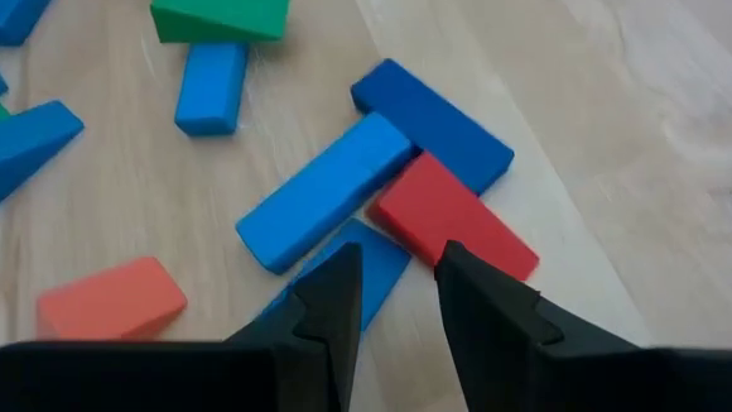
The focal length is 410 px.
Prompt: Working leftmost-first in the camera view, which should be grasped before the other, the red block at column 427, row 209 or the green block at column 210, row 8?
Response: the green block

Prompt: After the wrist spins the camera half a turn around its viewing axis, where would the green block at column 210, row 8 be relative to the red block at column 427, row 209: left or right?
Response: right

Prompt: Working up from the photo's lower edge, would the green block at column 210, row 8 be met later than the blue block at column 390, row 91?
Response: yes

